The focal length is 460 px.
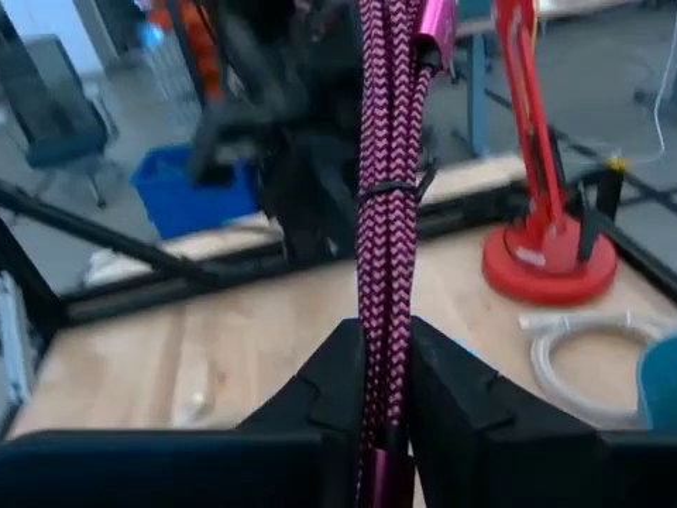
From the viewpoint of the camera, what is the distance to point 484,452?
2.23 inches

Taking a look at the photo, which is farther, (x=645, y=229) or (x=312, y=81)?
(x=645, y=229)

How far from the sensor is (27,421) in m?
0.497

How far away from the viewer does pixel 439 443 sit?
0.073 m

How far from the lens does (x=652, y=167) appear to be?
223.2cm

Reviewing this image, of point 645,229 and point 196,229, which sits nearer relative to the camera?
point 645,229

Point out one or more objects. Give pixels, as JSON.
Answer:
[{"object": "thin band", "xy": [391, 186]}]

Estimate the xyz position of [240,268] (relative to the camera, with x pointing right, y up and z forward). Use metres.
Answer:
(-0.134, -0.020, 0.621)

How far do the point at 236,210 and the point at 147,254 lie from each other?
165.6 cm

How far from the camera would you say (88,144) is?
2922 millimetres

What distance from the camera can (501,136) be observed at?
268.4 cm

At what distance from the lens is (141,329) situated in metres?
0.591

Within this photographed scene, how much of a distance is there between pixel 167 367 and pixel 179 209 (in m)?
1.810

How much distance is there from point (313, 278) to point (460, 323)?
205 mm

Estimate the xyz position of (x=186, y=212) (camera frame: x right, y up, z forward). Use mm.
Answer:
(-742, 203, 2216)

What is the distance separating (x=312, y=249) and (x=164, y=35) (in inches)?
86.15

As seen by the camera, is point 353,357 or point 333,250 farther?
point 333,250

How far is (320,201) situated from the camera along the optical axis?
0.866 feet
